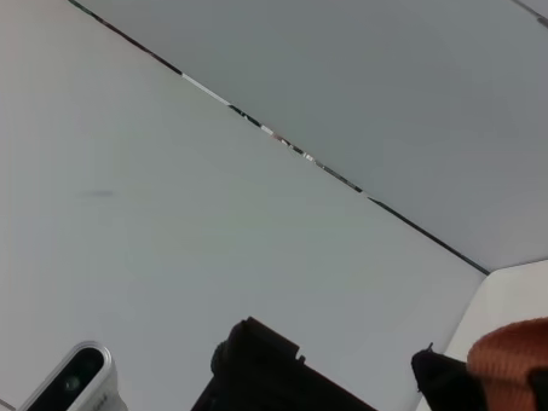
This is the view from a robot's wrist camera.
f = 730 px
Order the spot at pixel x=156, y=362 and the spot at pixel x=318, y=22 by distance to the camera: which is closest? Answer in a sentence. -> The nearer one is the spot at pixel x=318, y=22.
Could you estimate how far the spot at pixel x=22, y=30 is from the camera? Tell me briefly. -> About 81.8 centimeters.
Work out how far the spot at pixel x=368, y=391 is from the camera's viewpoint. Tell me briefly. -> 83.2 centimeters or so.
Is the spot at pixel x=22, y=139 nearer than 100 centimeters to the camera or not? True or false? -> true
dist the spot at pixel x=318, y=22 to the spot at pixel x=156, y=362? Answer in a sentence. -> That's roughly 40.4 centimeters.
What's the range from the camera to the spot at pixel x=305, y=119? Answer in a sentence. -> It's roughly 77.5 centimeters from the lens.
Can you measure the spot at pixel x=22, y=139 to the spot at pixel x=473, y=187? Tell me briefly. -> Straight line: 47.9 centimeters.
